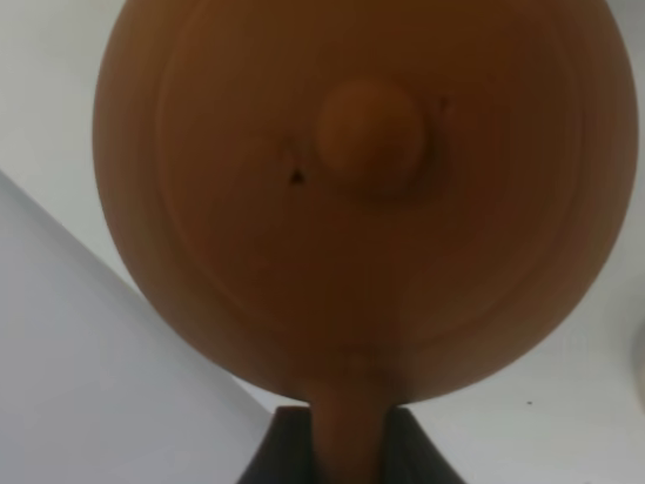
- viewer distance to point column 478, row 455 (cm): 36
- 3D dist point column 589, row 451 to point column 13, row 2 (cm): 30
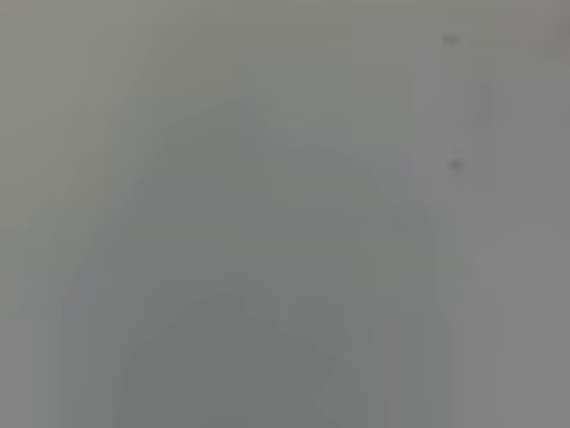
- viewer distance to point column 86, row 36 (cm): 41
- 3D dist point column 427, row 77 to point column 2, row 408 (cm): 19
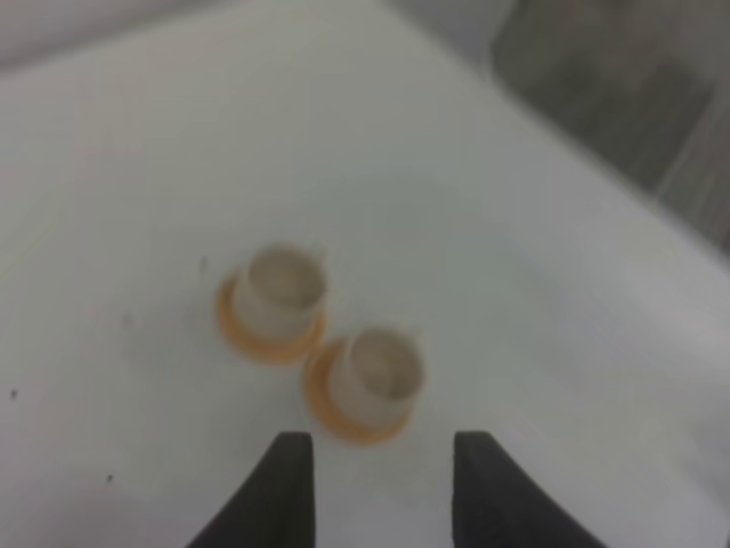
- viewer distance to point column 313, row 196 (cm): 48
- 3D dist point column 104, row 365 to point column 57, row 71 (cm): 23
